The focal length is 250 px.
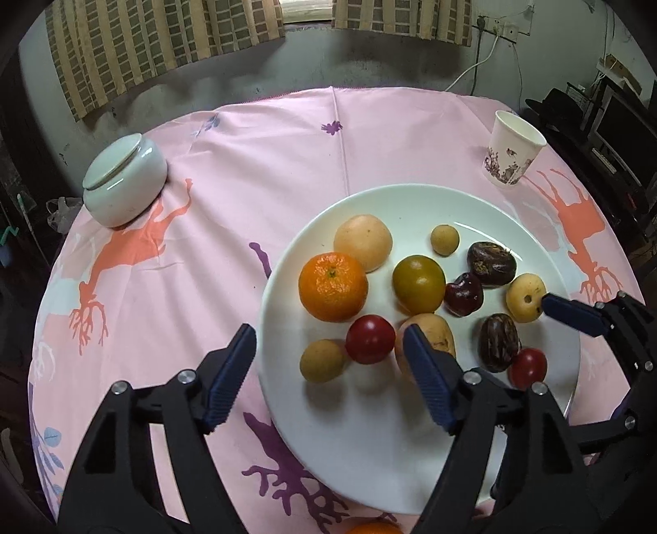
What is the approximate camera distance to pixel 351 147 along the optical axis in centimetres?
29.2

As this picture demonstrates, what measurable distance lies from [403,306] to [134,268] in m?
0.27

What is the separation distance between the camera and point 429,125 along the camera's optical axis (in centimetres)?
32.0

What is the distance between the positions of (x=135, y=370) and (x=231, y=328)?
0.11 m

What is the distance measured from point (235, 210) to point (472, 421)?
0.26 m

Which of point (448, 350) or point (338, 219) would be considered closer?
point (448, 350)

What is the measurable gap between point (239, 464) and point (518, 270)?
0.28m

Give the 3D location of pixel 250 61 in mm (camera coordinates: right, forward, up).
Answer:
(-269, 640, 686)

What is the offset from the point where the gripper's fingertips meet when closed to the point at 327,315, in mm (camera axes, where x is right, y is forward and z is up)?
(0, 27, 0)

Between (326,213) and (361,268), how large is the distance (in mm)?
56

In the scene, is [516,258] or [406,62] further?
[406,62]

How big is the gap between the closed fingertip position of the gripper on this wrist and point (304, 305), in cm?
3.4

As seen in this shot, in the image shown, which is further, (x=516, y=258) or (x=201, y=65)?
(x=201, y=65)

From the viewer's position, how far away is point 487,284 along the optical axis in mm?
168

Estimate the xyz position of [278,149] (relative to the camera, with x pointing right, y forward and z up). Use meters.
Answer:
(-0.064, 0.298, 0.142)

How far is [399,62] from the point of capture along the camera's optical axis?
68.4 cm

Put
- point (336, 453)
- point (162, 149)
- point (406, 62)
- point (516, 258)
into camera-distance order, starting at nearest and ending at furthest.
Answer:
point (336, 453)
point (516, 258)
point (162, 149)
point (406, 62)

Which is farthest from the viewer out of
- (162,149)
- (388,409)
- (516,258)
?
(162,149)

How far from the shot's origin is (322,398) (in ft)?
0.48

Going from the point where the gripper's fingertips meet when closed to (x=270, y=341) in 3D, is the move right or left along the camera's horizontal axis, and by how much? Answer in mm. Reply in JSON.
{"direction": "left", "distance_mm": 35}

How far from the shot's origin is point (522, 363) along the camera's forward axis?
0.13 m

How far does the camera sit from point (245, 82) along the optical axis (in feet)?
2.32

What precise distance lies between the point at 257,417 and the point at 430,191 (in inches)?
9.12

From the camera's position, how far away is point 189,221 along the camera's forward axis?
0.24 m

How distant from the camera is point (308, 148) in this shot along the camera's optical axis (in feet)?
0.97

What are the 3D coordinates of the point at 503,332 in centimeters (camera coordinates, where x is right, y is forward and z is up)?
(12.2, 14.0, -5.0)

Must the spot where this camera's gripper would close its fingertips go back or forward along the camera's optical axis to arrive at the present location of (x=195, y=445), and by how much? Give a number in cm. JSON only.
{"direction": "back", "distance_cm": 8.7}
